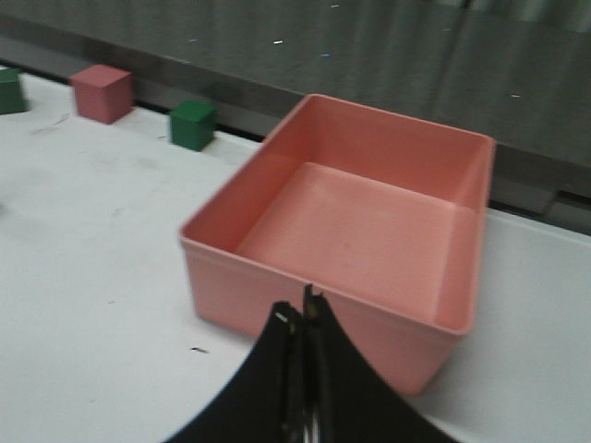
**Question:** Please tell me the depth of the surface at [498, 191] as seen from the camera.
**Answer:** 59.6 centimetres

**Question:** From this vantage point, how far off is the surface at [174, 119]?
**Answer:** 63.0 centimetres

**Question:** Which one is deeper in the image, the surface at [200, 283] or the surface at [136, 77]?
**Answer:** the surface at [136, 77]

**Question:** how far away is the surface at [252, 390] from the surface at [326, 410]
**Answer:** 1.3 centimetres

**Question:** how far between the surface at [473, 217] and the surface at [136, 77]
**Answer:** 53.2 centimetres

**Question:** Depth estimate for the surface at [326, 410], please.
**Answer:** 6.9 centimetres

